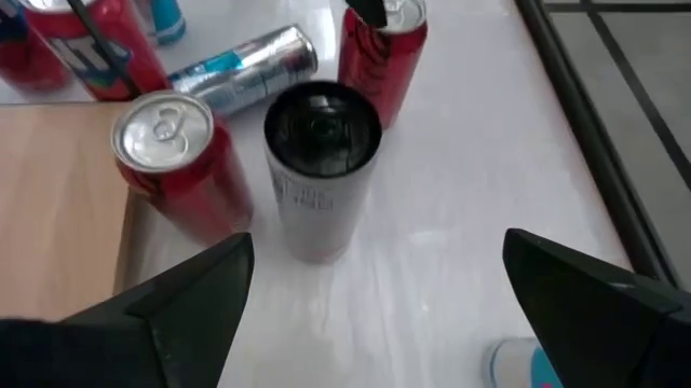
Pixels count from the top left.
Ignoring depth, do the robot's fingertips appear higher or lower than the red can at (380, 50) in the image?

lower

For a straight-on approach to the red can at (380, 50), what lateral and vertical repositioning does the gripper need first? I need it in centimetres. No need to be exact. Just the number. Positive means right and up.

2, 6

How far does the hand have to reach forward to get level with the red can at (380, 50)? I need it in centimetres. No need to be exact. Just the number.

17

